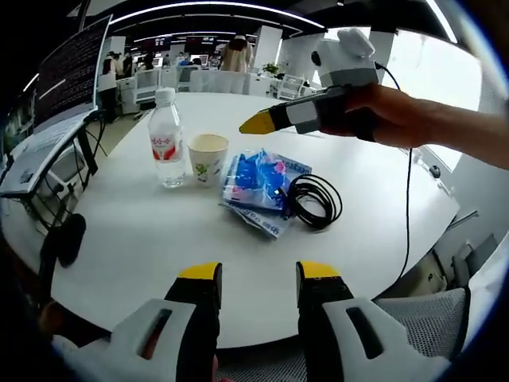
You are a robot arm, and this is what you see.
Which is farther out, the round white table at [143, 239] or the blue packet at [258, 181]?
The blue packet.
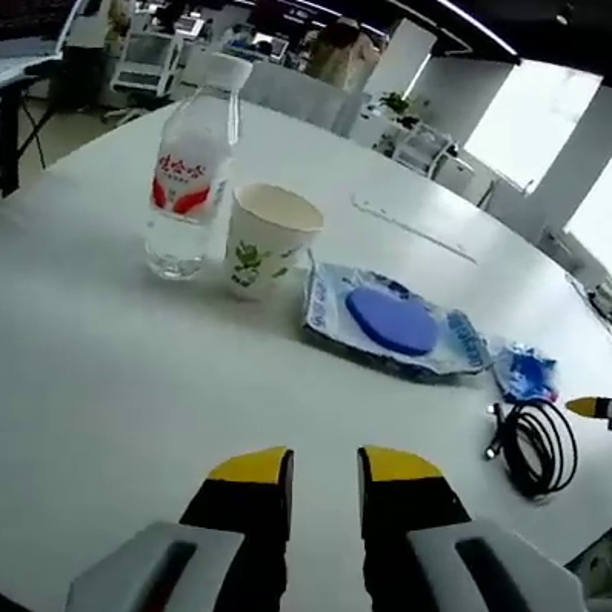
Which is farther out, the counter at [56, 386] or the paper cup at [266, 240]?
The paper cup.
